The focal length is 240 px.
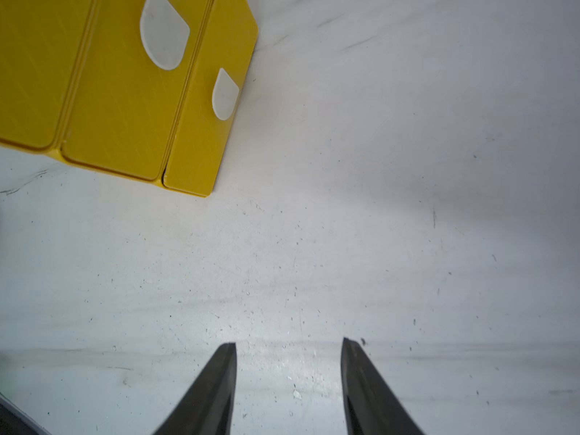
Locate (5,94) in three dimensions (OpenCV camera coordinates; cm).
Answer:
(-13.5, -5.5, 11.4)

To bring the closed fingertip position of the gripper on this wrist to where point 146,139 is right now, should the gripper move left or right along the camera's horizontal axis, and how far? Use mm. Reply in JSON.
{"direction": "left", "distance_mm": 110}

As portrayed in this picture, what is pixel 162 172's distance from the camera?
0.670 feet

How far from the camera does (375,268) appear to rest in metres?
0.225

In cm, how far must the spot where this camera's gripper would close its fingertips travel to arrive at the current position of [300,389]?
17.4

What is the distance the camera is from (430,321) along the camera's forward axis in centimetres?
21.1

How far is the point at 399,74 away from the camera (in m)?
0.234

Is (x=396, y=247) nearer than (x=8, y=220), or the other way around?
(x=396, y=247)

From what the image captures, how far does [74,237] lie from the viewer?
324 millimetres

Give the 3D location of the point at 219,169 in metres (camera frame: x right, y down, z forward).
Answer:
(-0.081, -0.051, 0.276)

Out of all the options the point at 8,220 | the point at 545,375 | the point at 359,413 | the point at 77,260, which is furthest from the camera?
the point at 8,220

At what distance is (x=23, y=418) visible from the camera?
12.73 inches

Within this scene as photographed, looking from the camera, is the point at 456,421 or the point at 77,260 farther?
the point at 77,260

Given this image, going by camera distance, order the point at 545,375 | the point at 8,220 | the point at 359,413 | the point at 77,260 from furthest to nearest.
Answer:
the point at 8,220
the point at 77,260
the point at 545,375
the point at 359,413

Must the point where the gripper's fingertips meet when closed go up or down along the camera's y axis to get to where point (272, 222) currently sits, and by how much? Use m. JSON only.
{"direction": "up", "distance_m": 0.046}

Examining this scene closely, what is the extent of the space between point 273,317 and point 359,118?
0.667ft

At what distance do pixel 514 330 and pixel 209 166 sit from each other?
302mm

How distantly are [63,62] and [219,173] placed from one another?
0.505 feet

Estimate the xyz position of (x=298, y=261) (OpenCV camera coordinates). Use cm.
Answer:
(0.8, 4.2, 24.4)

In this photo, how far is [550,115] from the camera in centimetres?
20.1

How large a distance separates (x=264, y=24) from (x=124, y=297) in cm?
34.3

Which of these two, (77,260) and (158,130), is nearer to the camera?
(158,130)

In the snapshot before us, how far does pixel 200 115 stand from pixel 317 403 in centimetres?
27.3

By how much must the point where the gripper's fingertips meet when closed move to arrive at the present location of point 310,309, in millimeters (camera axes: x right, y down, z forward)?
(20, 33, 142)

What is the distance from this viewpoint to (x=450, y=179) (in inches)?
8.49

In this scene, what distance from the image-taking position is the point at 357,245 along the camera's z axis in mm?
231

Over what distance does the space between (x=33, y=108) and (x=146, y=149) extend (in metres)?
0.067
